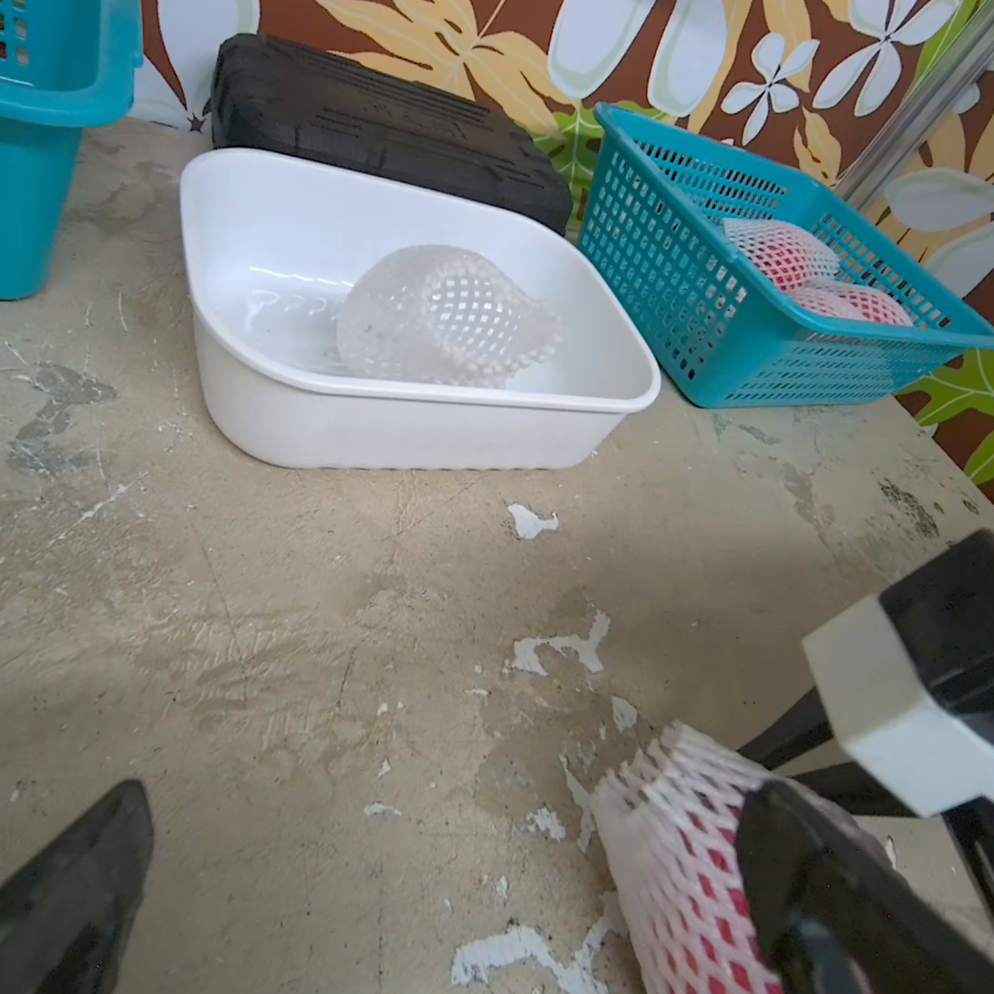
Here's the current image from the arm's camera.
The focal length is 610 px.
By how much, and which way, is the black case near [301, 100] off to the side of the gripper, in centimeters? -> 9.0 left
Distance and direction, both horizontal and vertical, from the gripper's aim to the white rectangular plastic tub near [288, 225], in centimeters? -> 9.0 left, 4.8 up
What forward distance along the tool axis separates the fingertips from the black case near [301, 100], in centimeters? Just the number. -> 36.1
in gripper frame, up/down to the black case near [301, 100], in centimeters? -> 10.8 up
How far does the arm still need to advance before the fingertips are even with the white rectangular plastic tub, in centimeters? Just the number. -> 29.9
